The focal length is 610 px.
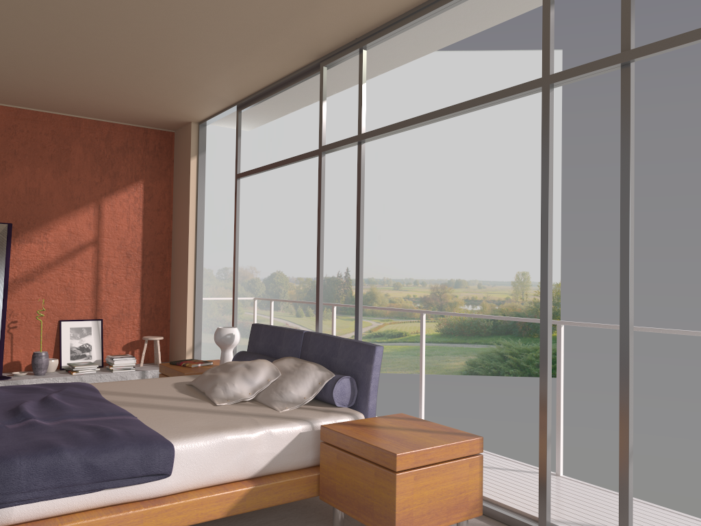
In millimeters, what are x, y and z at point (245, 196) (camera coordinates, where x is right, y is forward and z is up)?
(-4213, 24338, 2676)

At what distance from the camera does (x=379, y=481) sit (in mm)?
2784

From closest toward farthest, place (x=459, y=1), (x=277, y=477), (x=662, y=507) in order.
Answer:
1. (x=277, y=477)
2. (x=662, y=507)
3. (x=459, y=1)

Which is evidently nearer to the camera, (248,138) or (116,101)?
(116,101)

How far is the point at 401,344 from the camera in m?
23.7

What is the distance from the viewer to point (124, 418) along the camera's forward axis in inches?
126

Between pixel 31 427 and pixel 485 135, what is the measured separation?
74.3 feet

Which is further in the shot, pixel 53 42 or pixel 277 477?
pixel 53 42

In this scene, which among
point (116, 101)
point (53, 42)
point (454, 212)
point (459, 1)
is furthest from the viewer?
point (454, 212)

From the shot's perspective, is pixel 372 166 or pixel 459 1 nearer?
pixel 459 1

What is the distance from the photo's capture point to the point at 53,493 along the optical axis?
8.27 ft

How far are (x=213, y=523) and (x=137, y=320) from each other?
4.49 metres

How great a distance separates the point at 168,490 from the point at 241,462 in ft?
1.24

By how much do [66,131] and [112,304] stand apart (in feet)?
6.72

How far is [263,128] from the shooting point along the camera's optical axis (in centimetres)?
2437

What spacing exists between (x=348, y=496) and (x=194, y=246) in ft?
15.6

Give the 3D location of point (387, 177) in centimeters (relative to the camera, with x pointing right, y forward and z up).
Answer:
(147, 2395, 339)

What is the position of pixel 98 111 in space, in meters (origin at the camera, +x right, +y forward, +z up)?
(-2.80, 6.76, 1.69)

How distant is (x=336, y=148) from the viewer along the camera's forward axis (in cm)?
482

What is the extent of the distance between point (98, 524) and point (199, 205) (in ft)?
16.3

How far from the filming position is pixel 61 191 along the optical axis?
6.86 metres

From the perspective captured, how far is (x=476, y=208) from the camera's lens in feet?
77.6

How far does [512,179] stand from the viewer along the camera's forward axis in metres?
23.6
